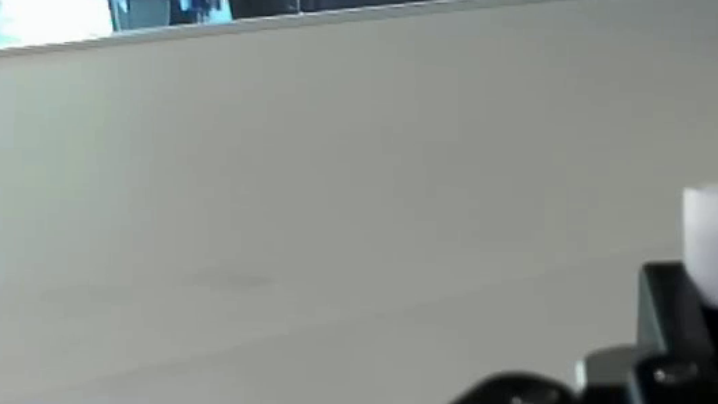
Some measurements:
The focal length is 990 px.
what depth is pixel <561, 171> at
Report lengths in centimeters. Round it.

About 56 cm

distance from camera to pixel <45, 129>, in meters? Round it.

About 0.73 m

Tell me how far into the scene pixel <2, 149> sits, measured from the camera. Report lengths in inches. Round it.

About 27 in

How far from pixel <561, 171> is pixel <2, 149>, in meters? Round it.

About 0.37 m

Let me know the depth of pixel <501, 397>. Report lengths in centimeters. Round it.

About 12 cm

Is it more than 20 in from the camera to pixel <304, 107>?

Yes

